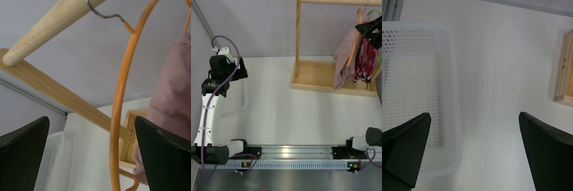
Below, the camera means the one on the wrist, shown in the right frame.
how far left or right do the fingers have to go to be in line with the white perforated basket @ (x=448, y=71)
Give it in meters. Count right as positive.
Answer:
-0.065
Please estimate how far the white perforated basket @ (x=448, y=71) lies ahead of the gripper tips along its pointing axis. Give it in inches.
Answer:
8.3
